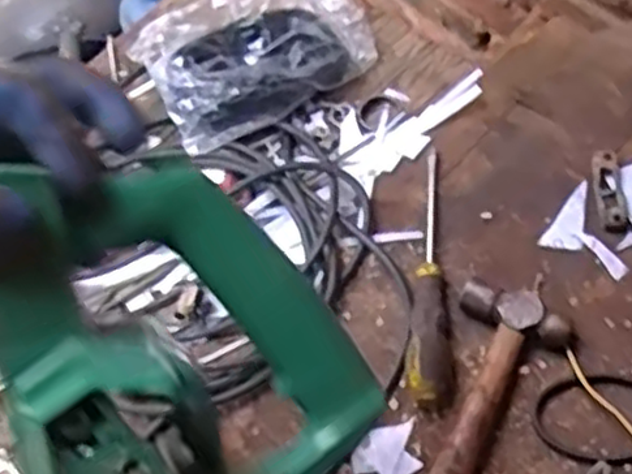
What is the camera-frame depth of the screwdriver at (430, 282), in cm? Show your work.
Edges: (430, 150), (430, 411)
True span across the line of sight ≈ 17.8 cm
Apparent span = 411 − 150 = 261 px
Focal length ≈ 830 px
Depth = focal length × true span ÷ apparent span = 830 × 17.8 ÷ 261 = 56.6 cm
